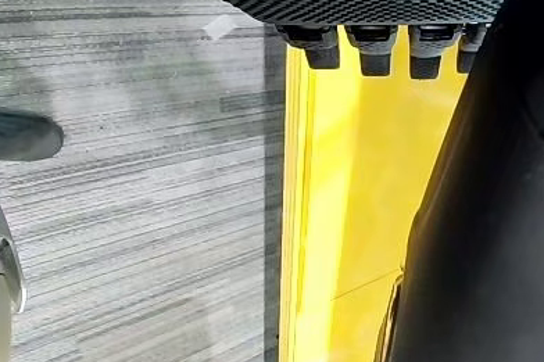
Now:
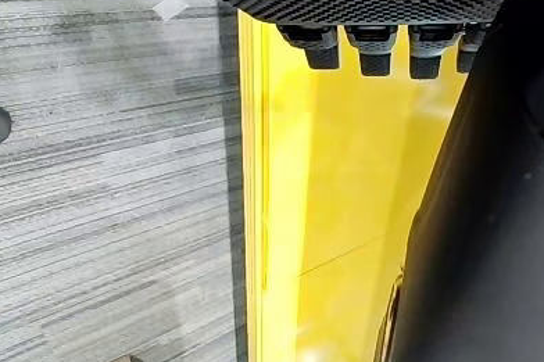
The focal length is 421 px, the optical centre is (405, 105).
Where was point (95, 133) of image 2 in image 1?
[141, 149]
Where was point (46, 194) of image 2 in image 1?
[91, 208]
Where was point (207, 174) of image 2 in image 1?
[246, 191]
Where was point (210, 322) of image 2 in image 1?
[240, 343]
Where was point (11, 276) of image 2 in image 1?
[53, 289]
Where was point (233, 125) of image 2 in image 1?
[274, 143]
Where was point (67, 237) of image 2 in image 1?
[108, 252]
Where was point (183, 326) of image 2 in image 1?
[214, 347]
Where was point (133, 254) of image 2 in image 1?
[170, 271]
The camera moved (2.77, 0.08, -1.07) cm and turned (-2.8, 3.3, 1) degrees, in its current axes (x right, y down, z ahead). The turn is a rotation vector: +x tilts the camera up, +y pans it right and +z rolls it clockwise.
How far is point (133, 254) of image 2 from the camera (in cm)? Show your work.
Match in image 1: (170, 271)
Lens distortion: small
Corrected for the turn = (170, 271) rotated by (2.8, -3.3, -1) degrees = (145, 257)
Disparity in x = 145 − 133 = 12 px
Pixels from centre = 145 − 405 = -260 px
Depth = (focal length × move right − pixels from centre × move ahead) / disparity = (421 × 2.77 − (-260) × (-1.07)) / 12 = (1166.17 − 278.2) / 12 = 887.97 / 12 = 74.0 cm
